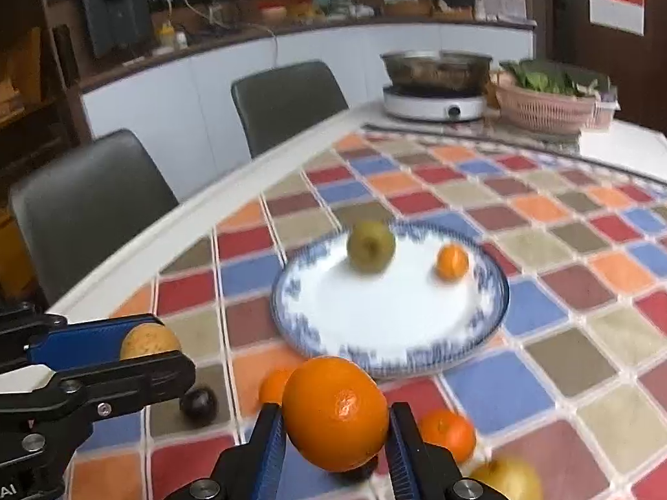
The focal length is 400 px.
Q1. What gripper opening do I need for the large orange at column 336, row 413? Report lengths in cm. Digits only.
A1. 2.9

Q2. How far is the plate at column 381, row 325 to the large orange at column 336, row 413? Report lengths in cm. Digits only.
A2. 23.9

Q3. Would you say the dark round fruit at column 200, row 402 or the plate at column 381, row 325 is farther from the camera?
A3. plate

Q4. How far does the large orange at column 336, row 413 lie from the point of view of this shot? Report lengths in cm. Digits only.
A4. 10.4

